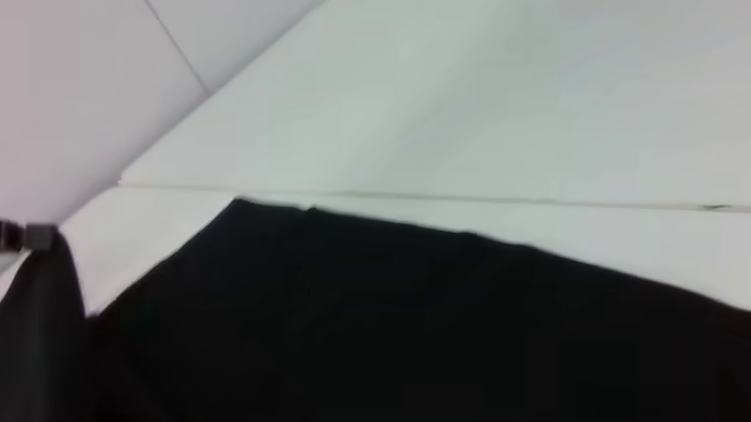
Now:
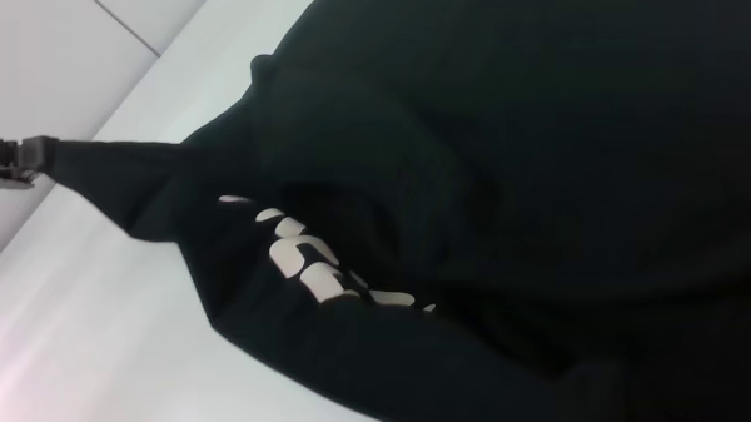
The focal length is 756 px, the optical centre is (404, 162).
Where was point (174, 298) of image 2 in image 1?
out of view
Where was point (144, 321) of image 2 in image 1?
out of view
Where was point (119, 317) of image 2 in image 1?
out of view
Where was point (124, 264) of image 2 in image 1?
out of view
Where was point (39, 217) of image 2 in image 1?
out of view
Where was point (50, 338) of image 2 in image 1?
out of view
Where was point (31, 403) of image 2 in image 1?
out of view
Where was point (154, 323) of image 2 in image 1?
out of view
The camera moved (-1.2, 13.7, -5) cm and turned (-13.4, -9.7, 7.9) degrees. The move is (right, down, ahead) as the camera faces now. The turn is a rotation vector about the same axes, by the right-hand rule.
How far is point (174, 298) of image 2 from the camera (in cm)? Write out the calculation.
Match in image 1: out of view, so can't triangulate
Depth ≈ 51.6 cm
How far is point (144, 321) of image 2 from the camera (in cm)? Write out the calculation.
Match in image 1: out of view, so can't triangulate
Depth ≈ 52.3 cm
